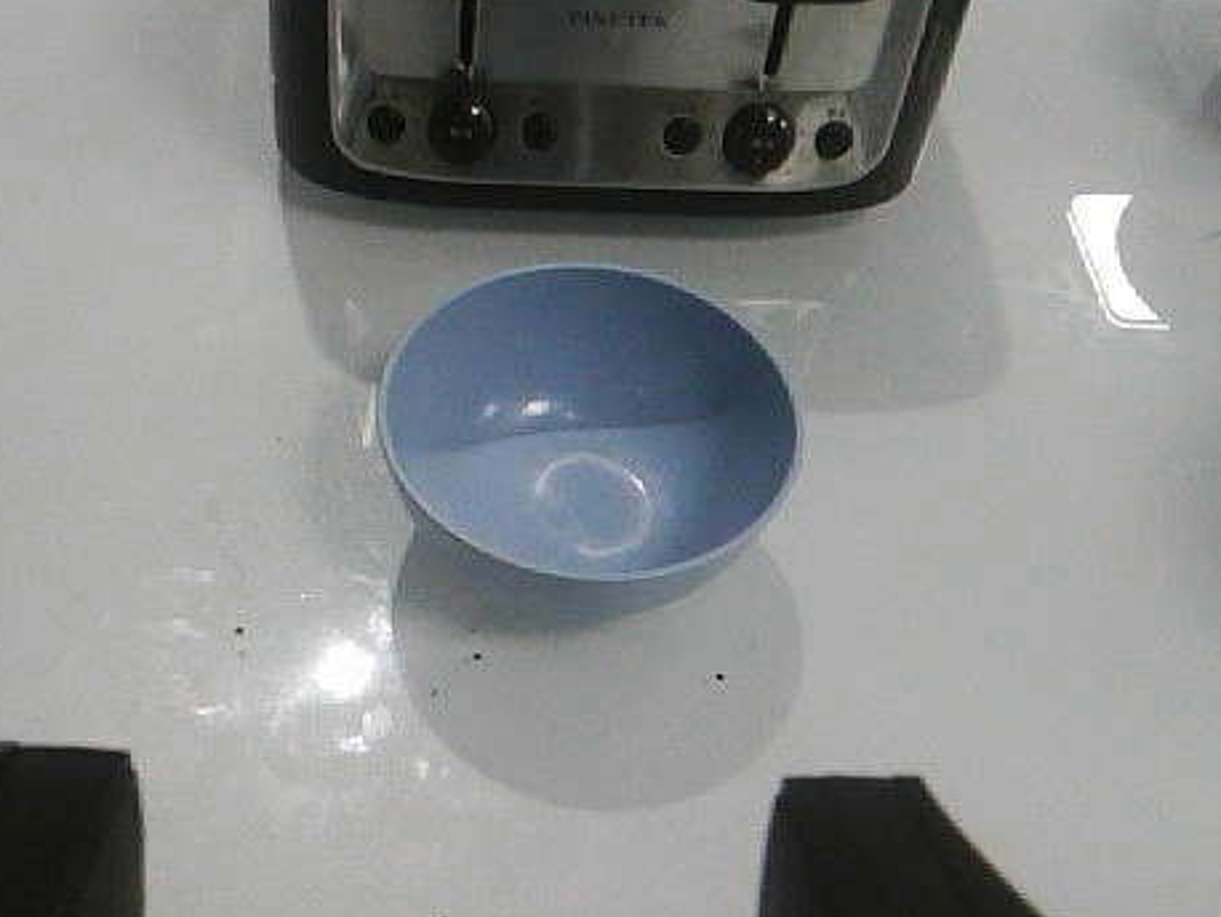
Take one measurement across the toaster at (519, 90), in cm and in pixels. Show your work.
Physical span ≈ 25.5 cm
Edge pixels: (275, 90), (939, 90)
Span in pixels = 939 − 275 = 664 px
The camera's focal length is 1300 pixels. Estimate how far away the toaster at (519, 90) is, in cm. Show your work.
Depth = focal length × physical span ÷ span in pixels = 1300 × 25.5 ÷ 664 = 49.9 cm
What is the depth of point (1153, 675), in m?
0.428
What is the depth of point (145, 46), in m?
0.623
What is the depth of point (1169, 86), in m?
0.626
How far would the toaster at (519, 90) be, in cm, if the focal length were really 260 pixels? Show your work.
Depth = focal length × physical span ÷ span in pixels = 260 × 25.5 ÷ 664 = 10.0 cm
